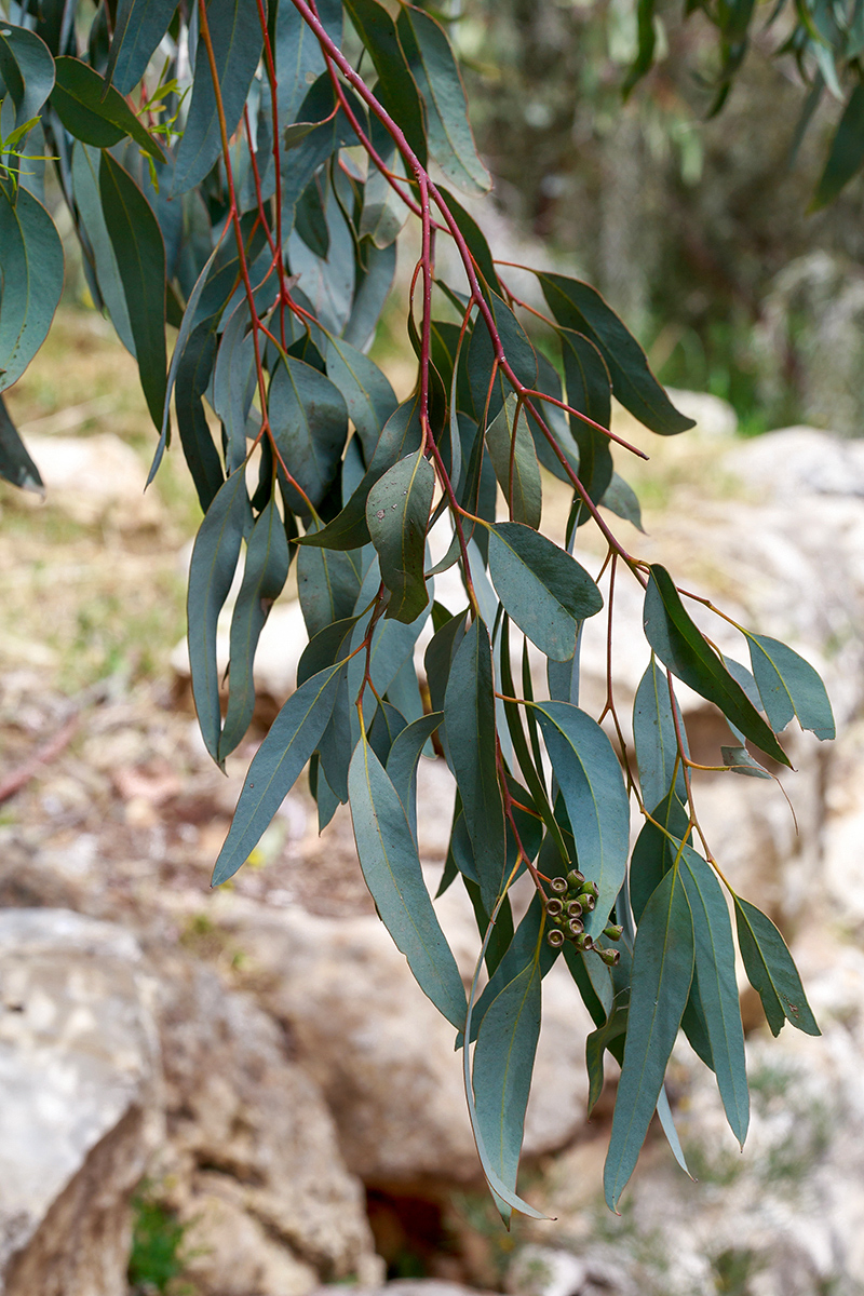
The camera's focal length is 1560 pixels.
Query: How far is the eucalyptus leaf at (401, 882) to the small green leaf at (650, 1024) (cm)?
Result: 10.0 centimetres
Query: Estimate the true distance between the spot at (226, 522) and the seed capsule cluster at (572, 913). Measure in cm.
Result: 21.4 centimetres
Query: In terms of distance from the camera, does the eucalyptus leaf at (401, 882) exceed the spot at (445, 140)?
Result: no
